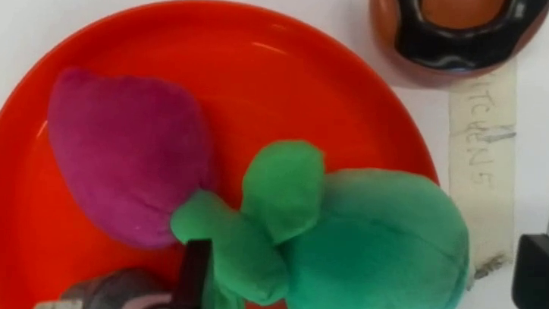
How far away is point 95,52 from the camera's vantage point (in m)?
0.215

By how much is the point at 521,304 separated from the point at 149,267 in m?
0.148

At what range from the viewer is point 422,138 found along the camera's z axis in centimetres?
22.5

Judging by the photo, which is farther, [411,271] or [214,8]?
[214,8]

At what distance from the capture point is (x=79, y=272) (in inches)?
9.39

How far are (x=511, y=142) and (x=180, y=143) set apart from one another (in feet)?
0.425

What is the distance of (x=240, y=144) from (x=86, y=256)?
8.4cm

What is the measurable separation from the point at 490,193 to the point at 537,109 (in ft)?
0.121

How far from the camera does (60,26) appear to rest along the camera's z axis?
225mm

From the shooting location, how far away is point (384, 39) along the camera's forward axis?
0.200 m

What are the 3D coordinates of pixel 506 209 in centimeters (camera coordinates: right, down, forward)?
(9.4, 2.3, 22.6)

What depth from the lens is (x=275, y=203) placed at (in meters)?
0.175

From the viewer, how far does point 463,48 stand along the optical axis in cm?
19.1

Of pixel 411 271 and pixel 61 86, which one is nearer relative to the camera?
pixel 411 271

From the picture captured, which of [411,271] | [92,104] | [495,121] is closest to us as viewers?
[411,271]

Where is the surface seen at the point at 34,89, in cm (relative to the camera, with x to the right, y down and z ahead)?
(-9.1, -2.5, 21.3)

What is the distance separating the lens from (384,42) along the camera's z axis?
20.1cm
